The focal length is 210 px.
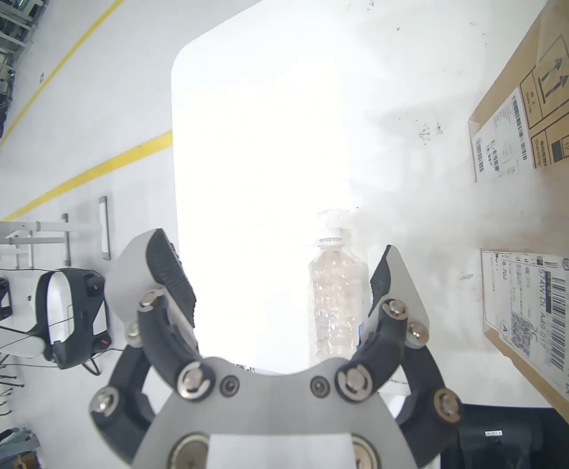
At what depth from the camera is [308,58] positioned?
0.941 ft

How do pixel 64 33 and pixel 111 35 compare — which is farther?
pixel 64 33

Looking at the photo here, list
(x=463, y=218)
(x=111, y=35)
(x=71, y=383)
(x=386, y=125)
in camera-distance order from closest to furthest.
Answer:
(x=463, y=218), (x=386, y=125), (x=111, y=35), (x=71, y=383)

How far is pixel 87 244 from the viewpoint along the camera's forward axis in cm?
166.1

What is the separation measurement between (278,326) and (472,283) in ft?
0.808

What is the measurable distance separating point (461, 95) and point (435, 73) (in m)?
0.039

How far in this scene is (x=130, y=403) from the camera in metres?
0.067

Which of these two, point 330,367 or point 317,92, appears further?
point 317,92

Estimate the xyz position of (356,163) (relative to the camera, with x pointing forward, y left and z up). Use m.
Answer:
(0.266, -0.100, 0.092)

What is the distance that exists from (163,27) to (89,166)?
1.180m

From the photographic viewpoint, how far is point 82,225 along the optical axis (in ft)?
4.954

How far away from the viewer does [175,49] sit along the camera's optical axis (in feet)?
4.022

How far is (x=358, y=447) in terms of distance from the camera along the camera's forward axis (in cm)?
4.7

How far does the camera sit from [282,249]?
31.1cm

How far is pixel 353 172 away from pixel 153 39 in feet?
6.127

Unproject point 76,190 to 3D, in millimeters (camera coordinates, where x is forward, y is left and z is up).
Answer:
(1734, 1727, 397)

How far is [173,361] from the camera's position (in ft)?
0.219

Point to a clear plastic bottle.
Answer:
[334,301]
